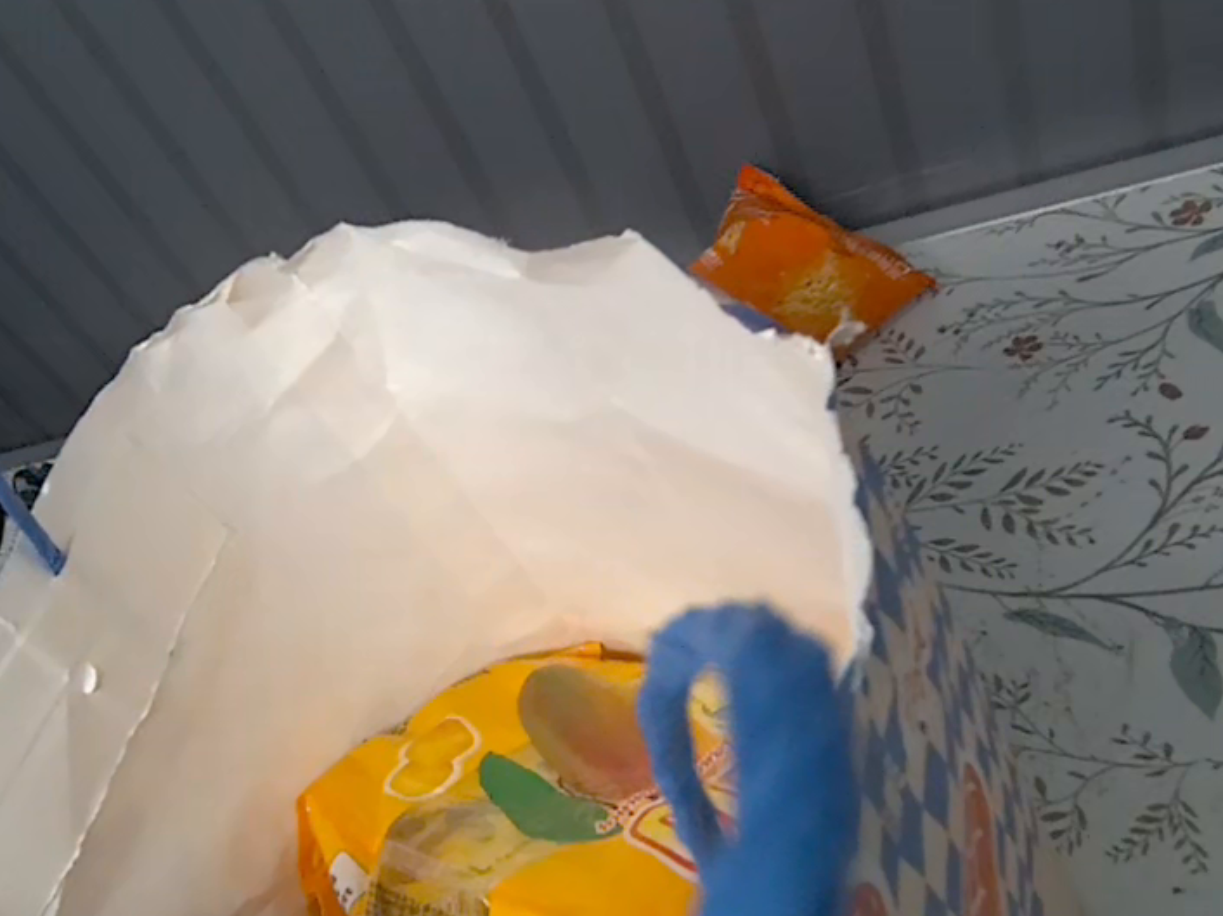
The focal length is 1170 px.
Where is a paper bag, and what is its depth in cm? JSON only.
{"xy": [454, 451], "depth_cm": 29.9}
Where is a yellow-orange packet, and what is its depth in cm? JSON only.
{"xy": [489, 840], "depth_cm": 28.7}
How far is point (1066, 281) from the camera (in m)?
0.530
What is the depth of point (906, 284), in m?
0.552
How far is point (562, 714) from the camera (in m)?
0.331
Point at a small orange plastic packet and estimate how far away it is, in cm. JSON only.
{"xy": [789, 264], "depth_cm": 56.8}
